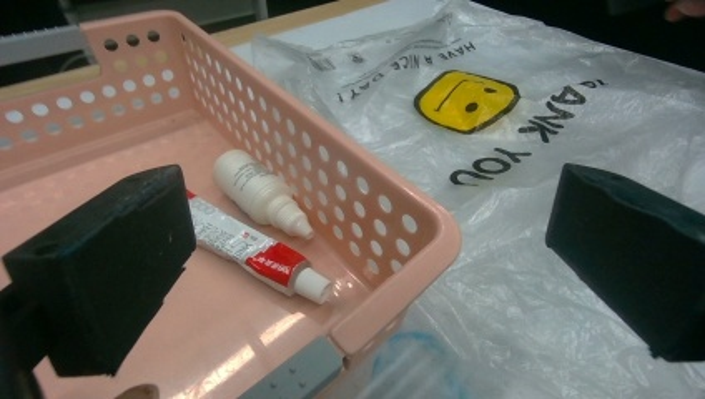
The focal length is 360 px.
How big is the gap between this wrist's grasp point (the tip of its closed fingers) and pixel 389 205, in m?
0.052

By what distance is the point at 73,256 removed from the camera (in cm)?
5.2

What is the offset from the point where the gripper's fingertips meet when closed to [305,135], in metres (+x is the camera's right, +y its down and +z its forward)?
(-0.030, -0.030, 0.085)

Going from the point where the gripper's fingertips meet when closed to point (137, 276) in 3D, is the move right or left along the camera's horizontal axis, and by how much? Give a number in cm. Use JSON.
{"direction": "left", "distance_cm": 4.3}

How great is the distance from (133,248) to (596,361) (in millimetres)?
215

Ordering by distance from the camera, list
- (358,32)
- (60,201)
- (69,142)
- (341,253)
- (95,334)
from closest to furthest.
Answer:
(95,334), (341,253), (60,201), (69,142), (358,32)

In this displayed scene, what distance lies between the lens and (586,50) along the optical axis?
0.441 meters

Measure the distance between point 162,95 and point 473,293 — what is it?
0.283m

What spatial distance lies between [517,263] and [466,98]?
186 millimetres

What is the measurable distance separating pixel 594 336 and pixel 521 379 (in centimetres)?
5.2

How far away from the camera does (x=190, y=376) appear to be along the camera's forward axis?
17.0 cm

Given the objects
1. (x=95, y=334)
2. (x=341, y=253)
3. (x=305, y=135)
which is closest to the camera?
(x=95, y=334)

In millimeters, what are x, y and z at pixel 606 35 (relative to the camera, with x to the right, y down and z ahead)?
(334, -217, 472)

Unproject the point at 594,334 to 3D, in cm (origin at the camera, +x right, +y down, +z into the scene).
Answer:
(13.0, 7.3, 19.3)

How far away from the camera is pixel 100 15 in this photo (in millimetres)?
1384

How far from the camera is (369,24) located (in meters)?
0.481

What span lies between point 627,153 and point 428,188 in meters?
0.184

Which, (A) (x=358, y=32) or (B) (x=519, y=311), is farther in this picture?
(A) (x=358, y=32)

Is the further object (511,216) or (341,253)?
(511,216)

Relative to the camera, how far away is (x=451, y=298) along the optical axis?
206mm

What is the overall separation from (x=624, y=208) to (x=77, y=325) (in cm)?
9.4

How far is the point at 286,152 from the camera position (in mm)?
217

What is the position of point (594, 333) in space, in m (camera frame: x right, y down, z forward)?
(0.130, 0.072, 0.193)

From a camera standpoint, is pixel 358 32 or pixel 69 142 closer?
pixel 69 142

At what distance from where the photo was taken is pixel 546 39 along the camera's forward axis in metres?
0.461

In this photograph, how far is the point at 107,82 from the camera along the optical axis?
0.886ft

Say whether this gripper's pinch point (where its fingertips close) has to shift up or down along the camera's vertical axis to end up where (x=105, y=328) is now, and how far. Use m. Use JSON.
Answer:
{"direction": "down", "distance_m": 0.025}
